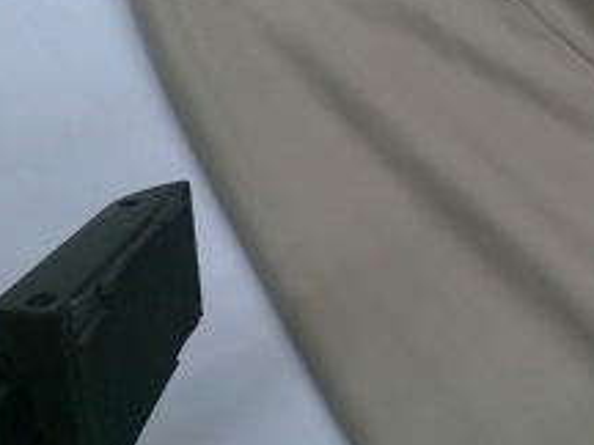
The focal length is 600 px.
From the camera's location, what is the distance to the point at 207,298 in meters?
0.153

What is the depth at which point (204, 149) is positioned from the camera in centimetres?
17.8

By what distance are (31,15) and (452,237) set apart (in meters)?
0.146

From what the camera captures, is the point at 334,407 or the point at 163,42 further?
the point at 163,42

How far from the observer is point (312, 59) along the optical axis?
0.208 m

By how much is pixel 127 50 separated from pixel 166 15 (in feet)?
0.071

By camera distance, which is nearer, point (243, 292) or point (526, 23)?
point (243, 292)

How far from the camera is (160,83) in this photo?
7.42 inches

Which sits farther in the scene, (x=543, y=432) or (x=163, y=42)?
(x=163, y=42)

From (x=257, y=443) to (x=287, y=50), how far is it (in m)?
0.130

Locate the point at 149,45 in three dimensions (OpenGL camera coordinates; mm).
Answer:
(-46, 57, -196)

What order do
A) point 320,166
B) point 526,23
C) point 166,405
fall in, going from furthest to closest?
point 526,23
point 320,166
point 166,405

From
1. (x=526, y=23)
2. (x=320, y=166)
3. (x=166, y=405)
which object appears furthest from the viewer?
(x=526, y=23)

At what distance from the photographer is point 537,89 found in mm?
225

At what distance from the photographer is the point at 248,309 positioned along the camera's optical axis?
15.4 cm

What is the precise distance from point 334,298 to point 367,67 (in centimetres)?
9.3

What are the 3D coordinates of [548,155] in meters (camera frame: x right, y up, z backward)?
(0.091, 0.024, -0.206)

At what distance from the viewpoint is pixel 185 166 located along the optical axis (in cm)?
17.4

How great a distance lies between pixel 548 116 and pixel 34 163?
0.174 meters

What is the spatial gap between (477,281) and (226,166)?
0.262ft

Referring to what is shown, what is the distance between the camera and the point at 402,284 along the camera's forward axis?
0.541 feet

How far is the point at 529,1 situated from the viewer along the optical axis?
0.260 metres

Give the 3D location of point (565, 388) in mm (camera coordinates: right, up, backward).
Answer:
(73, -46, -156)
